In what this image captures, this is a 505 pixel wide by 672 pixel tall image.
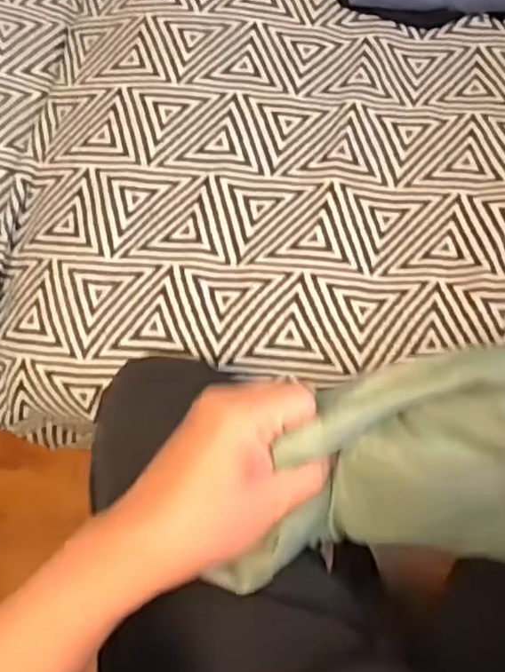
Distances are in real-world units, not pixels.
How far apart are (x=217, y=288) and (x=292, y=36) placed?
34.0 cm

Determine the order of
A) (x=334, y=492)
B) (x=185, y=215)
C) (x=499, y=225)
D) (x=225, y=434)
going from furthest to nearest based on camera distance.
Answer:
1. (x=185, y=215)
2. (x=499, y=225)
3. (x=334, y=492)
4. (x=225, y=434)

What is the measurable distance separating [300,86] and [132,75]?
208mm

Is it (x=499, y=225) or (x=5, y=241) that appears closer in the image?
(x=499, y=225)

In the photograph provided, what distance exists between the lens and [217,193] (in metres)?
0.694

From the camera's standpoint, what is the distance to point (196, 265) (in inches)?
26.58

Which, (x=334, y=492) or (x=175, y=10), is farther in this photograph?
(x=175, y=10)

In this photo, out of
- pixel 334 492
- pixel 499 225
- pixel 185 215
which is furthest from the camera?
pixel 185 215

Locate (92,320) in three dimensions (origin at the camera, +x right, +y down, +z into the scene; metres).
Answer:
(-0.167, -0.021, 0.694)

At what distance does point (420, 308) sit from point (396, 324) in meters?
0.030

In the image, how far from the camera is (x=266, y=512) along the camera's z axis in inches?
14.21

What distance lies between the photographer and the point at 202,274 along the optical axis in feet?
2.199

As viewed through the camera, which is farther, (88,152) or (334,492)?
(88,152)

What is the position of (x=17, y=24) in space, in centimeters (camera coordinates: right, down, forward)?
(-30.8, -41.2, 80.7)

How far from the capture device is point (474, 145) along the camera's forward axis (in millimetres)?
667

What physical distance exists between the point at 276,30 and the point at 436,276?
37.6 cm

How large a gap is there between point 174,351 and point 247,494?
1.058ft

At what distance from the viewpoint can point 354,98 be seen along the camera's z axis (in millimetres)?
702

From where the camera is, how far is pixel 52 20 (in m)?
0.815

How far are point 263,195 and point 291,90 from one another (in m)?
0.142

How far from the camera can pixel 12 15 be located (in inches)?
31.84

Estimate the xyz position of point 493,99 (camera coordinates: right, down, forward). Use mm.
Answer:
(291, -285, 682)

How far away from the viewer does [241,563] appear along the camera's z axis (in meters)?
0.452
